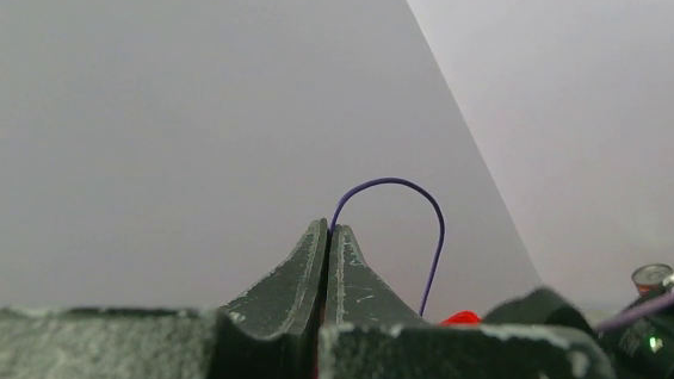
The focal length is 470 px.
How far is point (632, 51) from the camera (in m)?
0.76
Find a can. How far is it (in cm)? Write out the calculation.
Location: (643, 274)
Edges: (634, 284), (668, 267)
Apparent size = √((668 - 634)² + (284 - 267)²) = 38 px
True size ≈ 7.0 cm
Distance = focal length · true size / apparent size = 470 · 7.0 / 38 = 86.6 cm
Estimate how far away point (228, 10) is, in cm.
78.5
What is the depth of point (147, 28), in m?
0.71
